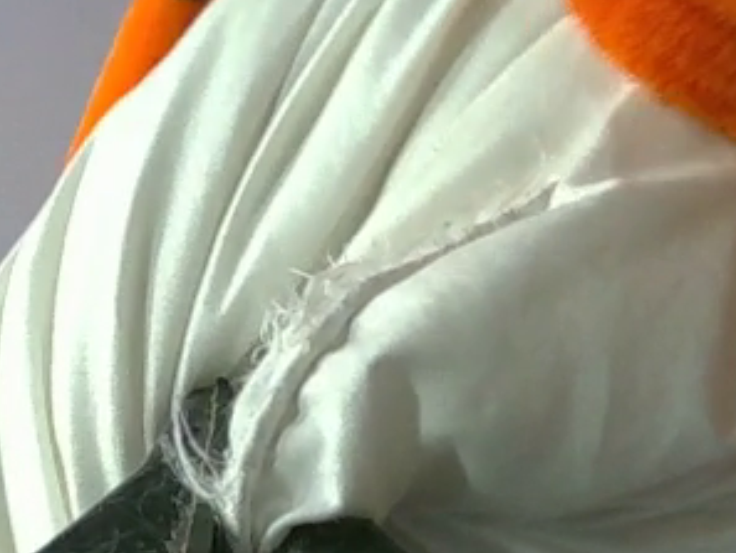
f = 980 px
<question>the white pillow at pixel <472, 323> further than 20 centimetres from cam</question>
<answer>no</answer>
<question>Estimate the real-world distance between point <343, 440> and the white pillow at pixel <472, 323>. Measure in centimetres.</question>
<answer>They're about 2.2 centimetres apart.</answer>
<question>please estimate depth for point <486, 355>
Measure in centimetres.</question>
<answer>Around 11.2 centimetres.</answer>
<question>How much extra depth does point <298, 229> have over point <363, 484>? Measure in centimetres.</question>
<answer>Point <298, 229> sits 3.0 centimetres further back.</answer>
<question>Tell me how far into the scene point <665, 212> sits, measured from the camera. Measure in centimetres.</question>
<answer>Approximately 12.3 centimetres.</answer>
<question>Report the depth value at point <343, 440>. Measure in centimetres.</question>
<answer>About 10.0 centimetres.</answer>
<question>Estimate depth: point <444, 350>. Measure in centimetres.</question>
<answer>Close to 11.0 centimetres.</answer>
